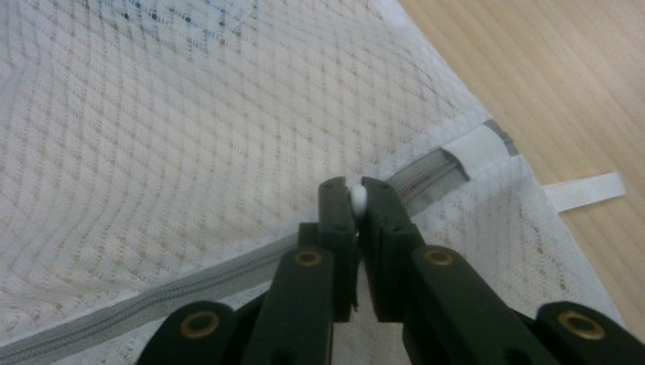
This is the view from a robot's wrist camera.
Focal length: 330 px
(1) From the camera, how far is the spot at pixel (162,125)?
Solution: about 13.3 cm
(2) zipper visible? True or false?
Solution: true
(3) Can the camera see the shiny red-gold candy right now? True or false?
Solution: false
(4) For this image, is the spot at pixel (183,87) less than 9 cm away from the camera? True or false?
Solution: false
